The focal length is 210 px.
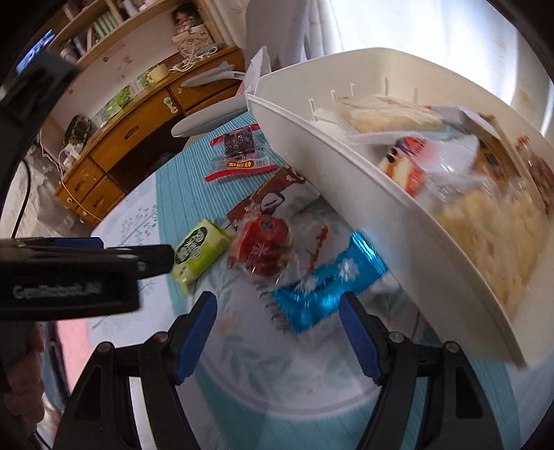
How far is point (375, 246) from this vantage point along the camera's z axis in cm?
14.1

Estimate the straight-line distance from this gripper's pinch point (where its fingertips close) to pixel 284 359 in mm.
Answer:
56

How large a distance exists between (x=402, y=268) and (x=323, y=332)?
2.74 inches

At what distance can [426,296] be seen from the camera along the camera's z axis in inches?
4.04

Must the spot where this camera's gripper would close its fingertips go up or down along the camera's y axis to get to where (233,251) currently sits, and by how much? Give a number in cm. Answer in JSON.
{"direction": "up", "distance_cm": 2.6}

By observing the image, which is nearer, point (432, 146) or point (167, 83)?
point (432, 146)

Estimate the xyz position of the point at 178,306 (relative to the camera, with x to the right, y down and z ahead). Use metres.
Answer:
(-0.098, 0.067, 0.186)

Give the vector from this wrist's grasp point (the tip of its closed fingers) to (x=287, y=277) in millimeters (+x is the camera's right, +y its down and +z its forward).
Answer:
(7, -7, 30)

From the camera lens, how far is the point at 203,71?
2.133ft

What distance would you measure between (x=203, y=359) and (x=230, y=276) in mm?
81

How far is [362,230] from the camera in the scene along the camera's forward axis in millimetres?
146

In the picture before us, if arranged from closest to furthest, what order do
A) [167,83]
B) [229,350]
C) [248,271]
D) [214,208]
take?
1. [229,350]
2. [248,271]
3. [214,208]
4. [167,83]

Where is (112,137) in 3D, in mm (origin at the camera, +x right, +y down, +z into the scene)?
(-765, -466, 670)

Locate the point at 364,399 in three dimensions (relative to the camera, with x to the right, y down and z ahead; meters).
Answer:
(0.062, 0.115, 0.109)

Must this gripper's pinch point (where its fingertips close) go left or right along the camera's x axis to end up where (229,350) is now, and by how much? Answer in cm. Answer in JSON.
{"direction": "left", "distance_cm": 4.1}

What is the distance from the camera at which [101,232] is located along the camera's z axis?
0.30 m

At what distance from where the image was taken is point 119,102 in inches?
30.64

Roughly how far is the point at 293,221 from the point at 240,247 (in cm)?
5.9

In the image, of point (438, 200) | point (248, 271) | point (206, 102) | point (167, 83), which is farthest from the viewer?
point (206, 102)

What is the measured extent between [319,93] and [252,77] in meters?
0.36

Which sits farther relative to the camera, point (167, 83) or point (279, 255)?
point (167, 83)

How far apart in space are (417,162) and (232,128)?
0.29 metres

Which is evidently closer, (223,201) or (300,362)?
(300,362)

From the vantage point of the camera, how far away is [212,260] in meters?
0.19

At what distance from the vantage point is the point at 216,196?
239 millimetres

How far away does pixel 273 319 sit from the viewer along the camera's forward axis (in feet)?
0.52

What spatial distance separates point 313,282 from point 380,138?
119 millimetres
